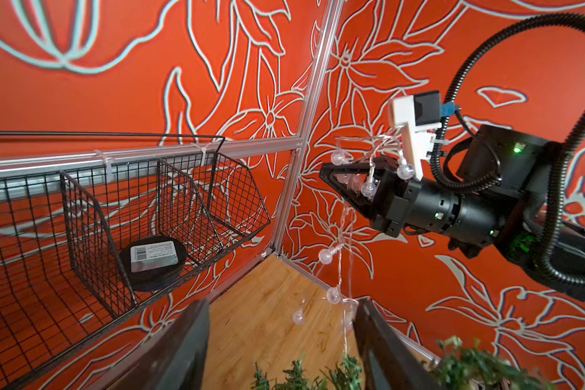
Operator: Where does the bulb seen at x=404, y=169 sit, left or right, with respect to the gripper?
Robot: right
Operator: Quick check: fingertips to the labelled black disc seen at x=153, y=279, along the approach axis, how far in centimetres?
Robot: 13.6 cm
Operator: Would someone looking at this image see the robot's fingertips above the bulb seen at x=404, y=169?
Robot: no
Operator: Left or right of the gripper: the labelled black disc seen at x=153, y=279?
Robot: left
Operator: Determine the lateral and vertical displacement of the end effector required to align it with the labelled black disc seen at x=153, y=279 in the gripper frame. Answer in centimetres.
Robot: left by 16.1 cm, down by 13.7 cm
